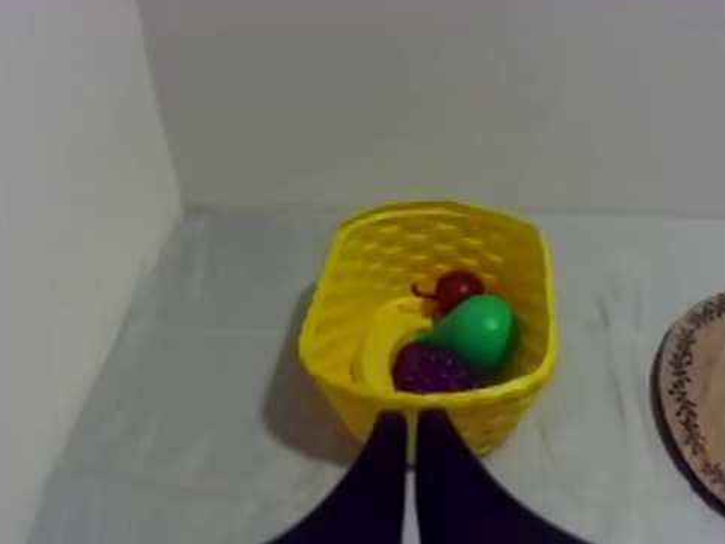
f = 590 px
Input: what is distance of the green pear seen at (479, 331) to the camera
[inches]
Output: Approximately 19.0 in.
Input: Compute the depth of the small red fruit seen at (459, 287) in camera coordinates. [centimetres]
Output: Approximately 55.6 cm.
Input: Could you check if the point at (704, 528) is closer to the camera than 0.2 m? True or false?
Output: False.
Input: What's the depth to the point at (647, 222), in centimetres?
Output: Approximately 69.1 cm.
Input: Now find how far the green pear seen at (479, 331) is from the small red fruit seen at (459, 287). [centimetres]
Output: Approximately 8.1 cm.
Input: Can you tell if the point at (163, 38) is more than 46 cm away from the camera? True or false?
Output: True.
